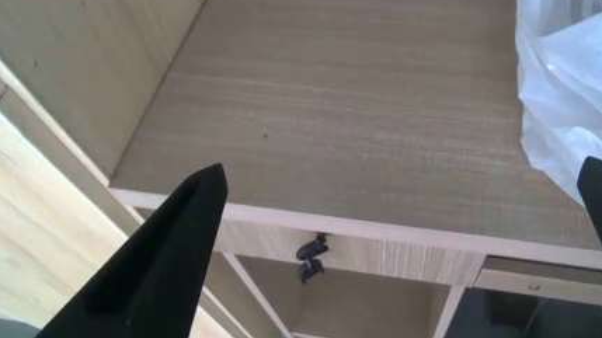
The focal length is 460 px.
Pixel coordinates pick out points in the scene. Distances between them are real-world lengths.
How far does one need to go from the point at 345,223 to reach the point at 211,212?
24.1 centimetres

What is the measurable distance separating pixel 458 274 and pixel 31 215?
0.403 m

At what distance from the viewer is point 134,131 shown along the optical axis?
16.65 inches

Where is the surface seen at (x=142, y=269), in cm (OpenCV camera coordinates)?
(-3.1, 2.0, 9.4)

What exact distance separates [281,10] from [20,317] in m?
0.743

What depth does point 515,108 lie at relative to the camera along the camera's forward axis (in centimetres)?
38.6

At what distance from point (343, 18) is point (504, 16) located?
0.168 m

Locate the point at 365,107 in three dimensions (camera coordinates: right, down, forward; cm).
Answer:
(5.9, -5.5, 40.8)

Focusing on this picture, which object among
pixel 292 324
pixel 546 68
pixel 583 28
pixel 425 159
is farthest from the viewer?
pixel 292 324

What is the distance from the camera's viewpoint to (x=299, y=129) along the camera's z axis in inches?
15.83

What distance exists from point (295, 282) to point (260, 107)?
53.1cm

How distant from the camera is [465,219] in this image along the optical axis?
332 mm

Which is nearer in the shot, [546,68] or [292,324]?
[546,68]

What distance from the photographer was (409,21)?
466 millimetres

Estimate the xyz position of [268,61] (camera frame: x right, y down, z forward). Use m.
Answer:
(-0.029, -0.104, 0.455)

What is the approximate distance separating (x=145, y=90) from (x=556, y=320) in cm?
94.4

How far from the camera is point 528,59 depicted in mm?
337

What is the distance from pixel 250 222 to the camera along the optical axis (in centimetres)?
41.1

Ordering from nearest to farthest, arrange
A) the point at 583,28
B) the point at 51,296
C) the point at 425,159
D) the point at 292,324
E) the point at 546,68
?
the point at 583,28 → the point at 546,68 → the point at 425,159 → the point at 51,296 → the point at 292,324

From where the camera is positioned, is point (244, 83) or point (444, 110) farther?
point (244, 83)

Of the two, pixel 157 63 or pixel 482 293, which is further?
pixel 482 293

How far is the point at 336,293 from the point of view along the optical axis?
90.6 centimetres

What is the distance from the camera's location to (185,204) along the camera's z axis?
0.109 metres
